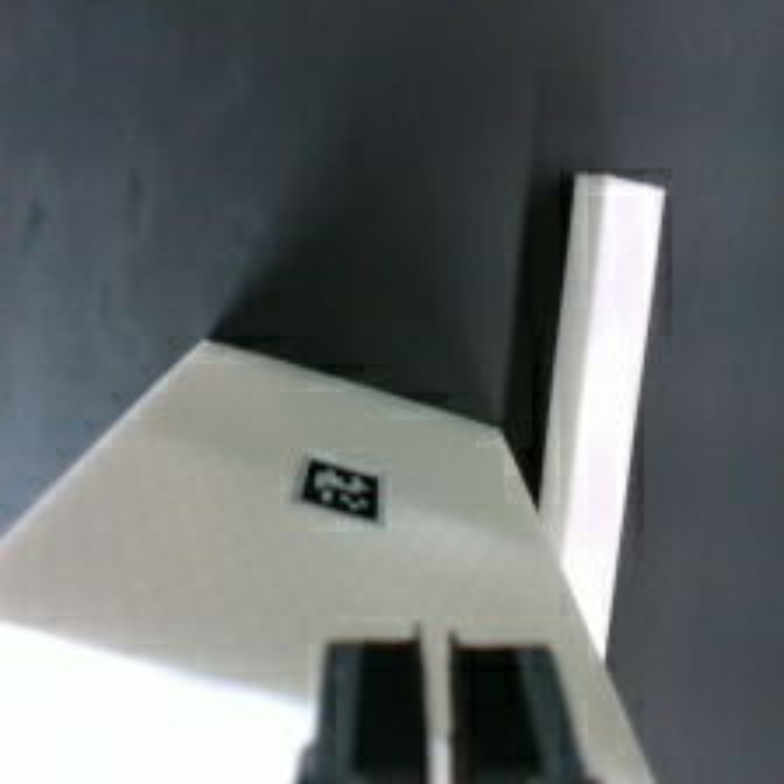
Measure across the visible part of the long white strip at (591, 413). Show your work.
Physical size ≈ 3.2 cm
Opposite edges: (551, 409), (635, 419)
Apparent size = sqrt((635 - 551)^2 + (419 - 409)^2) = 85 px
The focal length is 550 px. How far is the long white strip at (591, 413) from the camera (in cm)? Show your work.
Depth = focal length * physical size / apparent size = 550 * 3.2 / 85 = 20.7 cm
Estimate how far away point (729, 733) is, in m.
0.244
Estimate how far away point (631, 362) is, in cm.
19.2
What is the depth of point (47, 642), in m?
0.090
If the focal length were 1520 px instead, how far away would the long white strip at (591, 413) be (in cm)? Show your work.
Depth = focal length * physical size / apparent size = 1520 * 3.2 / 85 = 57.2 cm
